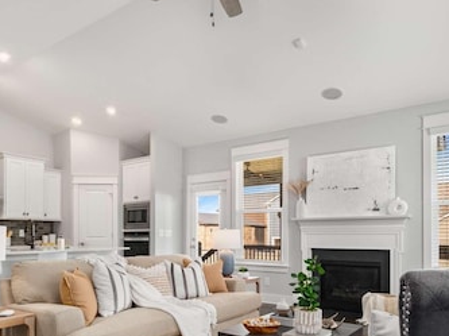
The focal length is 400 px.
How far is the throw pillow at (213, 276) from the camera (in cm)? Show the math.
Edges: (211, 262), (218, 292)
Physical span ≈ 32.9 cm
Span in pixels = √((218 - 211)² + (292 - 262)²) = 31 px
Depth = focal length · physical span / span in pixels = 400 · 32.9 / 31 = 424.5 cm
